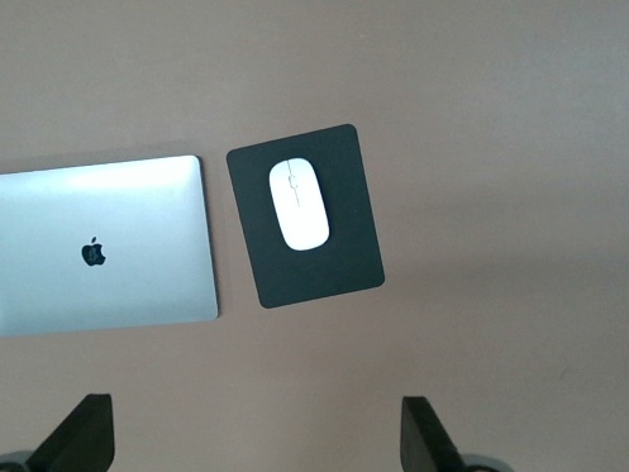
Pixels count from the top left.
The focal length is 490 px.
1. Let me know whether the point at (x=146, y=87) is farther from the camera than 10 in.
yes
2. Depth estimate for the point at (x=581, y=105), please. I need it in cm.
around 61.0 cm
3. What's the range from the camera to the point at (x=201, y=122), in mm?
around 600 mm
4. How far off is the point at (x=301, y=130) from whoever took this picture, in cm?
around 60.5 cm
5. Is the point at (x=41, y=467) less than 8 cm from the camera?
no
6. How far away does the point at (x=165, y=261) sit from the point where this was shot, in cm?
around 61.5 cm
